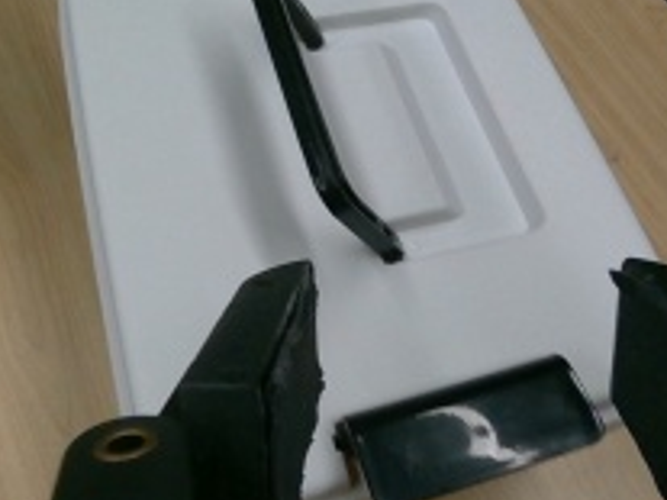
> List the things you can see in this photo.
A white box-like object, a black handle, a shiny dark latch-like piece, black gripper jaws and a wood-grain surface.
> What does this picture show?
A gripper's two black jaws are held over a white box-like object with a black handle and a dark latch-like piece, resting on a wood-grain surface.
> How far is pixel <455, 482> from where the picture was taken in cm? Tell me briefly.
Along the camera's viewing axis, pixel <455, 482> is 17.9 centimetres out.
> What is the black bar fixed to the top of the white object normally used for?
It is a handle, used for lifting or carrying the thing it is attached to.
